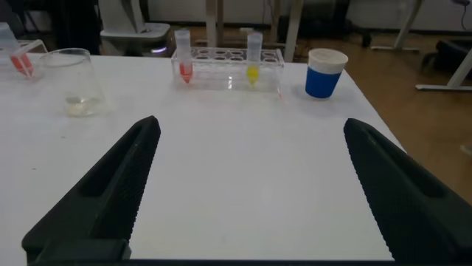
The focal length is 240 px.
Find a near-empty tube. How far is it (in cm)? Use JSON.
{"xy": [182, 33], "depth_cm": 48.5}
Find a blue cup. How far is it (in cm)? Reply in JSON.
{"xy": [328, 60], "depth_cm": 50.9}
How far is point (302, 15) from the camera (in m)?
3.074
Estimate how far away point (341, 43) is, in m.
2.880
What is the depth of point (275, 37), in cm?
274.1
